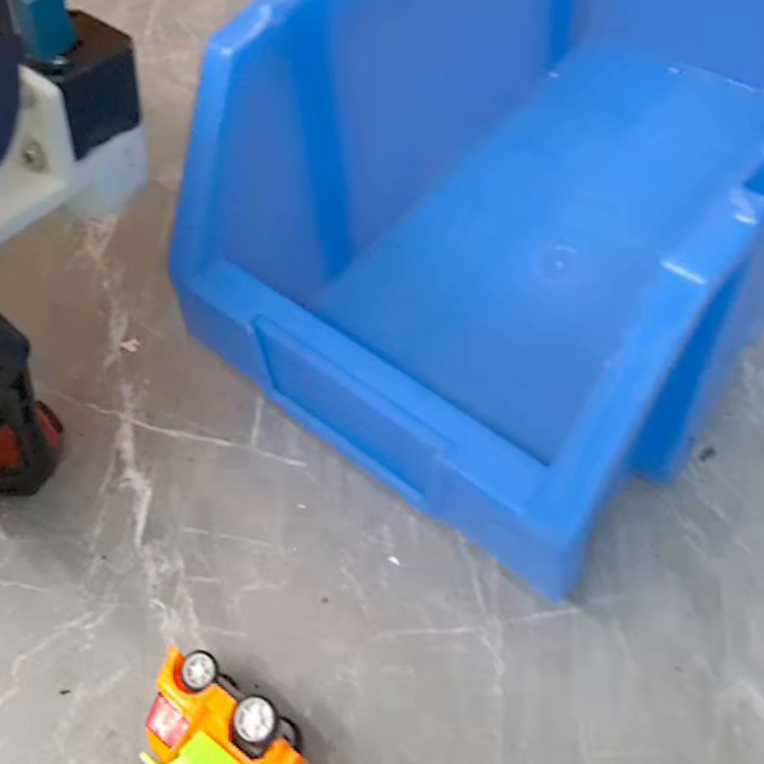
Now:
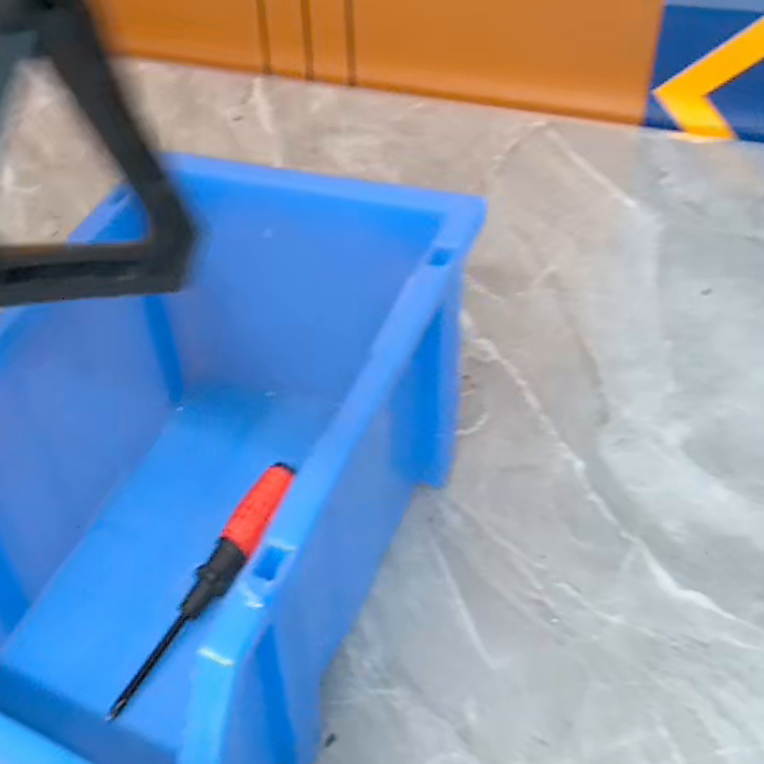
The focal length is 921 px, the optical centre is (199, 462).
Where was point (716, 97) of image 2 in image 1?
out of view
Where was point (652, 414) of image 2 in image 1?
out of view
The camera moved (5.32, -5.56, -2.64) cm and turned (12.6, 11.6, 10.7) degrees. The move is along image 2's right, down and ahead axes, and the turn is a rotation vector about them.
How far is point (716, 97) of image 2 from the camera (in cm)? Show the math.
Match in image 1: out of view, so can't triangulate
Estimated depth ~ 55.1 cm
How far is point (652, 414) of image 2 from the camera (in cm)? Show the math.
Match in image 1: out of view, so can't triangulate
Estimated depth ~ 40.8 cm
